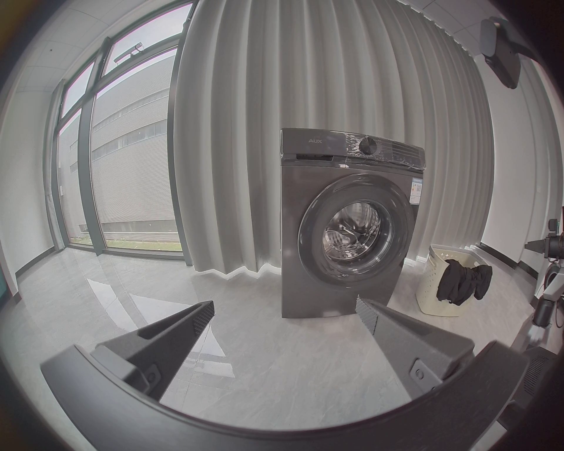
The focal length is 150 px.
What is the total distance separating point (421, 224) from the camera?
1013mm

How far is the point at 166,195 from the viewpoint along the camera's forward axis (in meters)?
1.102

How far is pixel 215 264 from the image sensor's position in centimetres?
107.2

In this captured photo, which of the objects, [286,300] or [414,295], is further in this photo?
[414,295]

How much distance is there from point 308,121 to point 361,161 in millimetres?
544

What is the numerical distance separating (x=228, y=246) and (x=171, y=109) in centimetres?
105.5

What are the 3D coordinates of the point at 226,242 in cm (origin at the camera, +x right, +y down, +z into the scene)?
(-36.8, 11.7, 99.7)

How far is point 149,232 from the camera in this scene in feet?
4.101

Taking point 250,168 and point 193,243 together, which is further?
point 193,243

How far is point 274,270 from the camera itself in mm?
1125

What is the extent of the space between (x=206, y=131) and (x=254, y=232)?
2.296 ft

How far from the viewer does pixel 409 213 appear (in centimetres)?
51.1

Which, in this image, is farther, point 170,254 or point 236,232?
point 170,254

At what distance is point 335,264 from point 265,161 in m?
0.700

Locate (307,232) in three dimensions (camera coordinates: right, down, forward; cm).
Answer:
(8.9, 2.4, 51.5)

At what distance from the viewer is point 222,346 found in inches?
21.78

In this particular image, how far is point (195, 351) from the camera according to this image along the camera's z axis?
50.4cm
